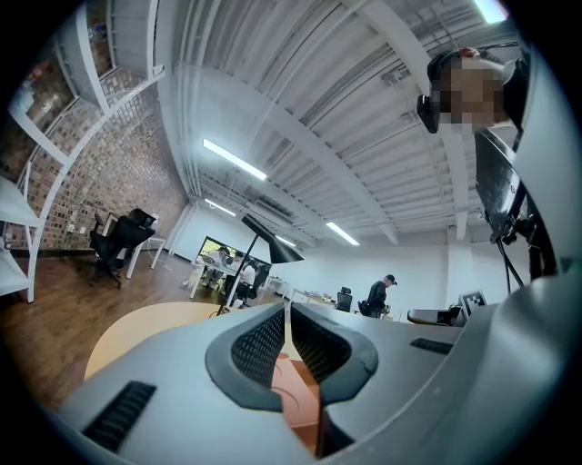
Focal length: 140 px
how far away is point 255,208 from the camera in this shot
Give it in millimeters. Estimated at 4100 millimeters.
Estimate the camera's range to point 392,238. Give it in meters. Depth: 3.113 meters.
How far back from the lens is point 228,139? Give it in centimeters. Close to 226.8 centimeters.
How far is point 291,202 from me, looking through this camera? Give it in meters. Close to 3.547 meters.
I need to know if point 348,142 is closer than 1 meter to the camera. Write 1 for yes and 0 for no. 0
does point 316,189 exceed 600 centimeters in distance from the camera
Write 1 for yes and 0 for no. 0
